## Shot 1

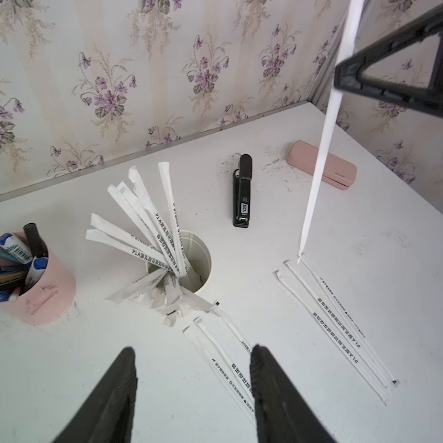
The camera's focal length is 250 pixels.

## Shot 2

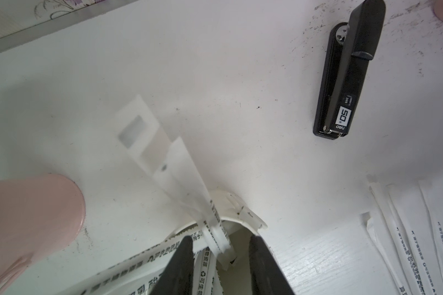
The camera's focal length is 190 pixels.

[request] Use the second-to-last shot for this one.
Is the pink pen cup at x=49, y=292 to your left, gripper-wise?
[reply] yes
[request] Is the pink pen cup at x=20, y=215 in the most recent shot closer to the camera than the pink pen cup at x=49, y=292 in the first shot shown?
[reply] yes
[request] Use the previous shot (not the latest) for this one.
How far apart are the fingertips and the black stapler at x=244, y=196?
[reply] 435 mm
